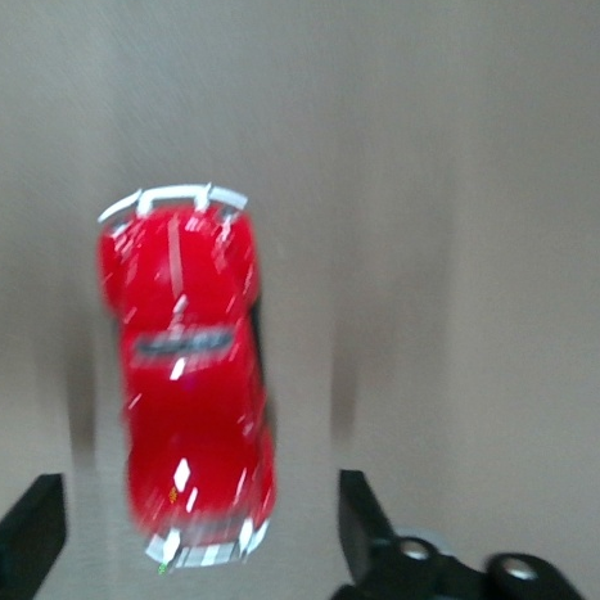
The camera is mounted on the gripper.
How far should the hand move laterally to line up with the toy @ (177, 256) (millimetres)? Roughly is fine. -> left by 5 mm
Up or down, in the image from the gripper's camera, to point the fingers at the toy @ (177, 256)? -> up
